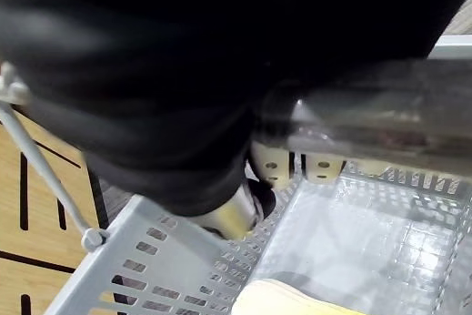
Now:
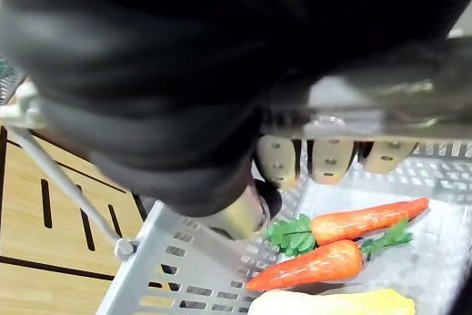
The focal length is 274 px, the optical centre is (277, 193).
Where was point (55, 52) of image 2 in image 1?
on the gripper
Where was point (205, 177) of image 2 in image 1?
on the gripper
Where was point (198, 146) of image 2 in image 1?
on the gripper
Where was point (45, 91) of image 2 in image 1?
on the gripper
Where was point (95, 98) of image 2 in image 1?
on the gripper
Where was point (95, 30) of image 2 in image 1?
on the gripper
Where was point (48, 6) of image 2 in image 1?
on the gripper
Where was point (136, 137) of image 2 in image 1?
on the gripper
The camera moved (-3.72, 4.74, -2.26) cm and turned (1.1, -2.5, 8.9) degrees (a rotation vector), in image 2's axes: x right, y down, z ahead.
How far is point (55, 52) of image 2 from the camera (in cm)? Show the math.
Same point in image 1: it moves with the camera, so can't triangulate
Estimated depth ≈ 4.3 cm
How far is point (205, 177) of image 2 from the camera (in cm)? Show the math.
Same point in image 1: it moves with the camera, so can't triangulate
Estimated depth ≈ 7.0 cm
